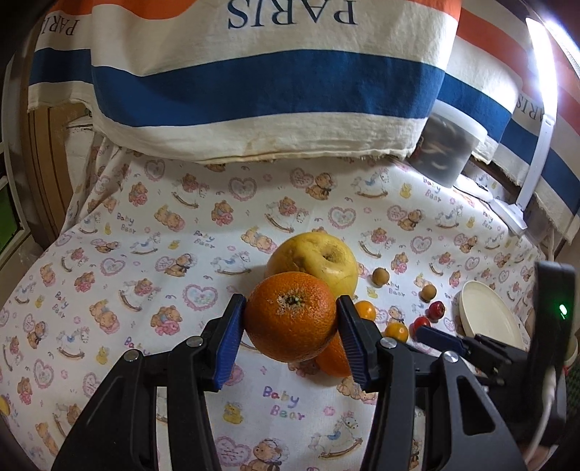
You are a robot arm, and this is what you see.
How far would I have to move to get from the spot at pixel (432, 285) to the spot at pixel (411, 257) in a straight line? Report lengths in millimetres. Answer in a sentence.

It comes to 55 millimeters.

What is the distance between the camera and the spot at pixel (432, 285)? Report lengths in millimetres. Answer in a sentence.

It's about 279 millimeters away.

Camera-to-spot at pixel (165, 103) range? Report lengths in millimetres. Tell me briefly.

159 millimeters.

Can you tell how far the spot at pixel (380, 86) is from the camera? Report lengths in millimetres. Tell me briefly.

Somewhere near 160 millimeters.

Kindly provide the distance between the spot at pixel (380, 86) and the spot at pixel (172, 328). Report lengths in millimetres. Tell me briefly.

300 millimeters or so.

